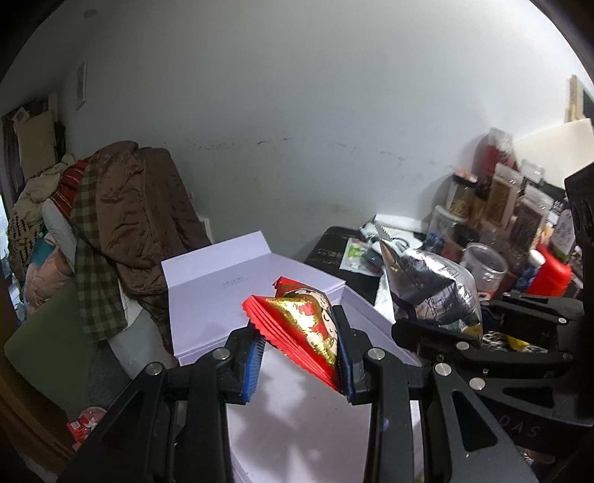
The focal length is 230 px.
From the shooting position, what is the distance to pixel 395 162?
0.432m

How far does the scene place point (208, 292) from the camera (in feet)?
1.056

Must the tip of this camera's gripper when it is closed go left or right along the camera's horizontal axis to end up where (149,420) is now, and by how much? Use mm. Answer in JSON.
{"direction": "left", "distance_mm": 41}

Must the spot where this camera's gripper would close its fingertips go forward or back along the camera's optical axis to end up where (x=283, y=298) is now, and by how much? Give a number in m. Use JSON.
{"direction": "back", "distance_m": 0.038}

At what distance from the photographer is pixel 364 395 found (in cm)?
6.3

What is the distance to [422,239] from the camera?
17.22 inches

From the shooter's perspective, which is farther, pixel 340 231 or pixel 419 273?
pixel 340 231

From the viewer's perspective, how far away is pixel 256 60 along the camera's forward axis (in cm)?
41.0

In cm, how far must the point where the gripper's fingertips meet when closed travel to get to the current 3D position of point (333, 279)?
17.6

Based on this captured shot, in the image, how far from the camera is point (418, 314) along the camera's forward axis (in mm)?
111

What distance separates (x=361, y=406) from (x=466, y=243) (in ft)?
1.000

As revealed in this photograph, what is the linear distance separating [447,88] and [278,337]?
1.707ft

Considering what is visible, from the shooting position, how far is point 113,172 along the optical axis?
42.1 cm

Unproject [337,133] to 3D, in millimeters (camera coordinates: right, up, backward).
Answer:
(92, 260, -450)

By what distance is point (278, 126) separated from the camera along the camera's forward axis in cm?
49.1

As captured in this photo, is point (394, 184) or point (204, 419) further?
point (394, 184)

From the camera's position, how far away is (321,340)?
8.1 cm

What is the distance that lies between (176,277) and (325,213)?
377 mm

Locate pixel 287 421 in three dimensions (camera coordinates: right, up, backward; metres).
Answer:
(-0.009, -0.175, -0.186)

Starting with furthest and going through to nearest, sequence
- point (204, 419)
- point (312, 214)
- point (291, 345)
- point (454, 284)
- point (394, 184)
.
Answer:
point (312, 214), point (394, 184), point (454, 284), point (291, 345), point (204, 419)

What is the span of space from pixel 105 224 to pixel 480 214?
0.807 metres

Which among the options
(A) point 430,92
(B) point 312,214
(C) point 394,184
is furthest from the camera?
(B) point 312,214

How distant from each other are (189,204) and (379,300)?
633 mm

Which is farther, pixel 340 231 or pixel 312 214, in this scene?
pixel 312 214

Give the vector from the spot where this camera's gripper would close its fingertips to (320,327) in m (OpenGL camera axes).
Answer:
(0.010, 0.005, 0.044)

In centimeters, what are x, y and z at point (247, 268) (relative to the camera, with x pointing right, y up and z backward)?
(-8.7, -3.1, -40.2)

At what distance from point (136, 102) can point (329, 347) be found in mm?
1074
